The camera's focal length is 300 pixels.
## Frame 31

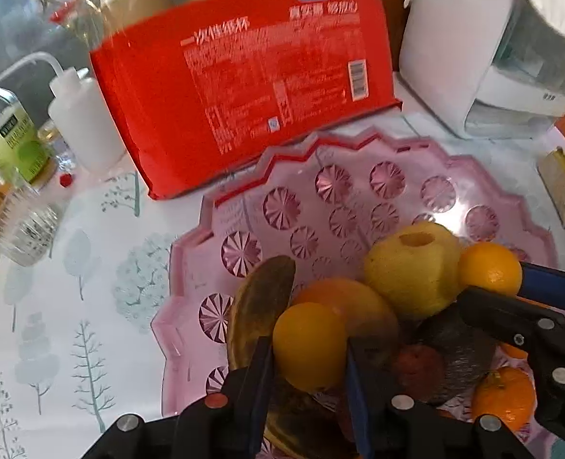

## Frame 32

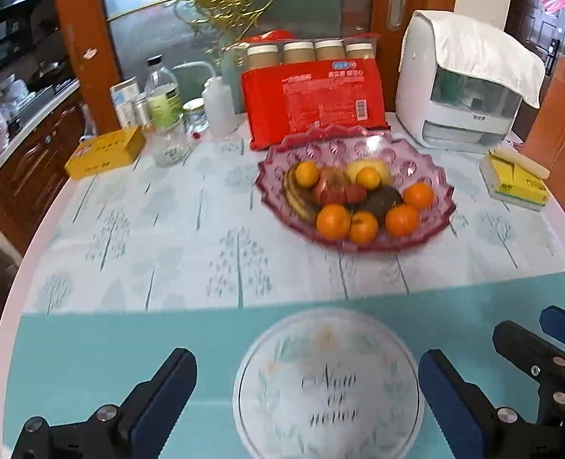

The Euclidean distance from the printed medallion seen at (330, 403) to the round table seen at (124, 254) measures 35.9 cm.
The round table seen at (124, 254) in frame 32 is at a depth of 41.0 cm.
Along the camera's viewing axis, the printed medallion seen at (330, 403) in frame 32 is 26.0 cm out.
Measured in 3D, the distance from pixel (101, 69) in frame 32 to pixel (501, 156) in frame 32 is 91.1 cm.
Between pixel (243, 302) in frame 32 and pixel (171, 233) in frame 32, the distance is 17.0 cm.
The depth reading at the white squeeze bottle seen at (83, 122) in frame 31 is 24.5 cm.
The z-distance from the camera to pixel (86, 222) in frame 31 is 26.2 cm.
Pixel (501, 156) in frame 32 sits 43.7 cm from the camera.
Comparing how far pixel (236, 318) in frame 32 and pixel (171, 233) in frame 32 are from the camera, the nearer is pixel (236, 318) in frame 32.
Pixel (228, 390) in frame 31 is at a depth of 8.2 cm.
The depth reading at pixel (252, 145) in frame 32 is 55.3 cm.
